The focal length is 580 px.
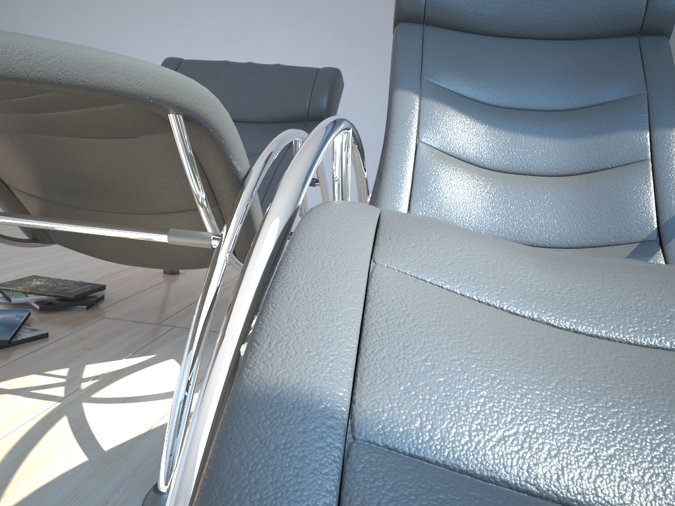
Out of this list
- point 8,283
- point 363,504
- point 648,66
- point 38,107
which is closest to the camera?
point 363,504

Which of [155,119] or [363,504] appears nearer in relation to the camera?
[363,504]

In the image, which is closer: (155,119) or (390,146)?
(155,119)

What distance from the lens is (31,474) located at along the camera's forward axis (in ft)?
3.40

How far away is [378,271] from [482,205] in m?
0.89

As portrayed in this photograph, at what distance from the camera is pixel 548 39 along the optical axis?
1571mm

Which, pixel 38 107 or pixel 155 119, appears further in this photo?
pixel 155 119

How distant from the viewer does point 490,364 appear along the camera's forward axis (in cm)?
38

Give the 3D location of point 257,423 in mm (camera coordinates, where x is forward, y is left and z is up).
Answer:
(319, 44, -93)

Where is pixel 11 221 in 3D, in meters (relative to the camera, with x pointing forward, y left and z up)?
(1.18, 0.66, 0.06)

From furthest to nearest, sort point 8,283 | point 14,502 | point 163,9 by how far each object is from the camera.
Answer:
point 163,9, point 8,283, point 14,502

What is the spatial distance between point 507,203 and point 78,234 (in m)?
1.09

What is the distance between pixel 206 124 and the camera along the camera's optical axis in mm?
1052

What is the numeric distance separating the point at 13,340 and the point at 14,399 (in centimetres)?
39

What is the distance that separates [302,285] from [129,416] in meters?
1.01

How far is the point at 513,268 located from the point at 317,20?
3.82 meters

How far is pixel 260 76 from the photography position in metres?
2.30

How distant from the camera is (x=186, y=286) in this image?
2505 mm

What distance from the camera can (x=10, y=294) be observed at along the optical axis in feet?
6.55

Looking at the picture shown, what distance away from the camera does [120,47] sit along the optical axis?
4.20m

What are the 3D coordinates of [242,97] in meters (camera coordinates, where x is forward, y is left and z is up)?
(2.28, 0.37, 0.61)

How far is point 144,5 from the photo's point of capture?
4132 millimetres

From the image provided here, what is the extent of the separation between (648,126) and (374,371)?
49.1 inches
